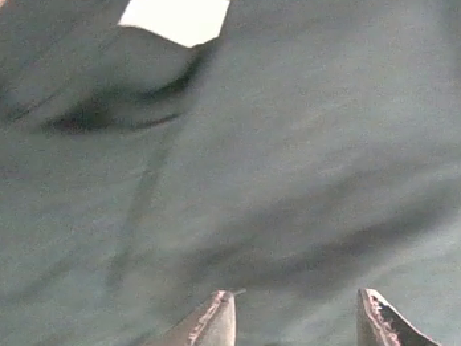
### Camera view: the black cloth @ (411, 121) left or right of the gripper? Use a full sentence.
To reach the black cloth @ (411, 121), the hand has to go right.

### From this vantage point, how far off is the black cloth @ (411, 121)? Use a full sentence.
The black cloth @ (411, 121) lies at roughly 0.268 m from the camera.

